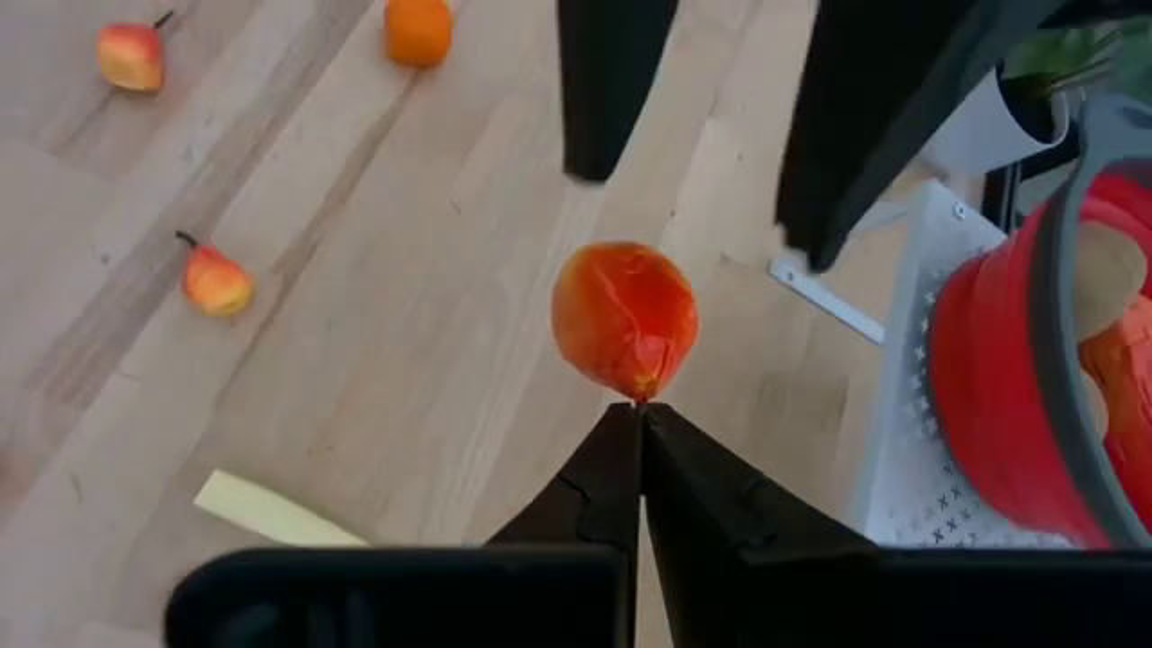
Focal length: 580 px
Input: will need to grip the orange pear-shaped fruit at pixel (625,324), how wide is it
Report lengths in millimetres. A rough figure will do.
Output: About 29mm.
